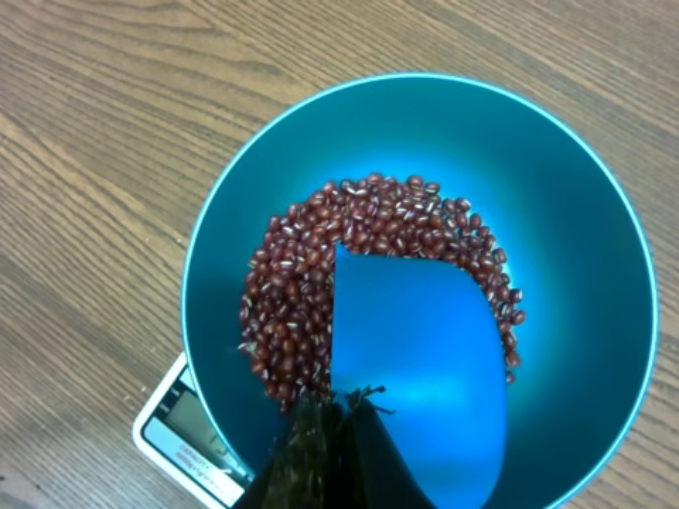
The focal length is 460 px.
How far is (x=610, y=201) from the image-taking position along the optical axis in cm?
16.3

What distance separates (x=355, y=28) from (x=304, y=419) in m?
0.27

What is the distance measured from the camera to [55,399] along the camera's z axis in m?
0.26

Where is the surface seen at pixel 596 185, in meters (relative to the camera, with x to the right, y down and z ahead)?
(0.094, -0.025, 0.166)

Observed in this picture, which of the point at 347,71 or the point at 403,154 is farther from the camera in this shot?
the point at 347,71

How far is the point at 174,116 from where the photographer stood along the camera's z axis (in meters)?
0.28

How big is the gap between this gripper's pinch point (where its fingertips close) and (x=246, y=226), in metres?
0.12

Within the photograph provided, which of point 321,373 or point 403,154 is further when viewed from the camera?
point 403,154

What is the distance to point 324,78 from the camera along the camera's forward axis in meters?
0.28

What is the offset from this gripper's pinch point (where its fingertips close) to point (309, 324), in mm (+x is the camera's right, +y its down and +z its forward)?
(-14, -4, 103)

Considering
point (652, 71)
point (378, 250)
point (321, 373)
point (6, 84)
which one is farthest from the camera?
point (6, 84)

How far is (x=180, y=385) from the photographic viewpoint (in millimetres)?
243

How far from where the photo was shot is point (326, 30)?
0.29m

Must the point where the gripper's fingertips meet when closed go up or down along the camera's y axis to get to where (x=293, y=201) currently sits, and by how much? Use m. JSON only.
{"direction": "up", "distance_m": 0.059}

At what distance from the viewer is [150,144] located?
11.13 inches

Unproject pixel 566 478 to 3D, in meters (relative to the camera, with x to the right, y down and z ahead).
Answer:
(0.077, 0.076, 0.153)

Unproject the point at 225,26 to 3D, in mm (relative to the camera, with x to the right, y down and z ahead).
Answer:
(-72, -146, 292)

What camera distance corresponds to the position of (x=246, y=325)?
0.19 metres

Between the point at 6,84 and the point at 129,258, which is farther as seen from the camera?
the point at 6,84

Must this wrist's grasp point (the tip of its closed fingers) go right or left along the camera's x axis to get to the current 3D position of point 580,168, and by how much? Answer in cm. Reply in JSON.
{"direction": "right", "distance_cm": 8.9}

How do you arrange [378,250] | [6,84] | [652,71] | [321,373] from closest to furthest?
[321,373], [378,250], [652,71], [6,84]

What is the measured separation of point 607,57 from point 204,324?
27.9 cm

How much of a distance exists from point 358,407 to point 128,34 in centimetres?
30.4

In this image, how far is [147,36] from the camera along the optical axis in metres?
0.29

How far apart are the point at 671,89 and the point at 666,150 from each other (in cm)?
3.9

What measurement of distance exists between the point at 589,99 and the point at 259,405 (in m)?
0.25

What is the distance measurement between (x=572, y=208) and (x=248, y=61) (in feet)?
0.69
